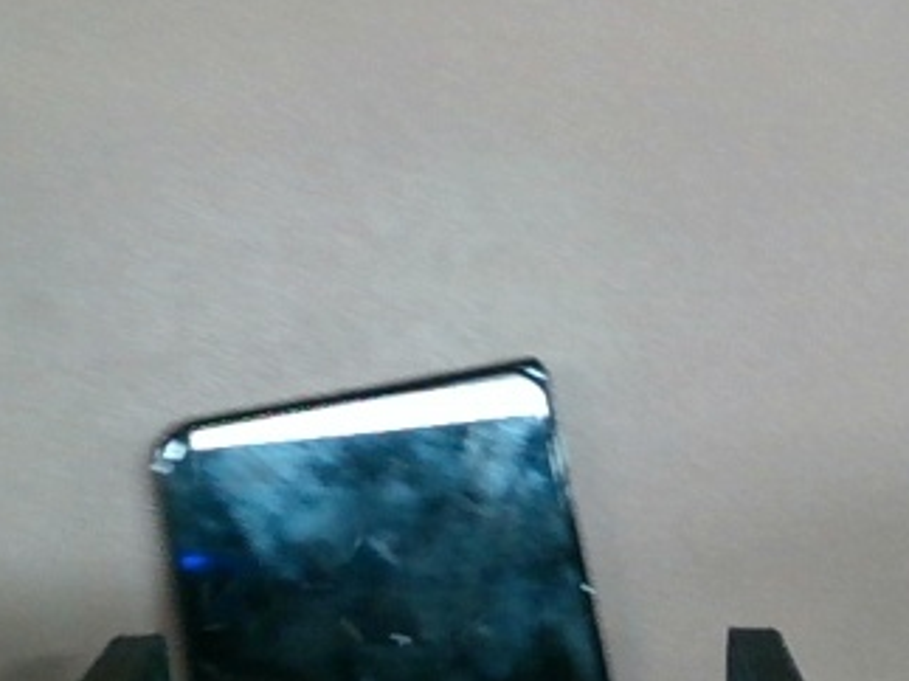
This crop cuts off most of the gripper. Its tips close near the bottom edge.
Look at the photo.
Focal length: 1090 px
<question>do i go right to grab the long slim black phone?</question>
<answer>No</answer>
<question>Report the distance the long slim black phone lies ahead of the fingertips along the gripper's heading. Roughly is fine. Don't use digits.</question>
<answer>Three centimetres</answer>
